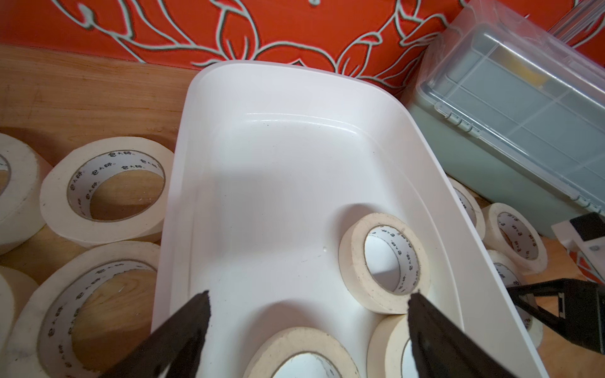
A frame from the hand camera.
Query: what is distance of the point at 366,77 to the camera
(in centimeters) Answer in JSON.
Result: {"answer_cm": 50}
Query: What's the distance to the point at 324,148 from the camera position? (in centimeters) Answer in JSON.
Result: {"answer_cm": 37}
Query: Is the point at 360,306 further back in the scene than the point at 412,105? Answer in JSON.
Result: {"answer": false}
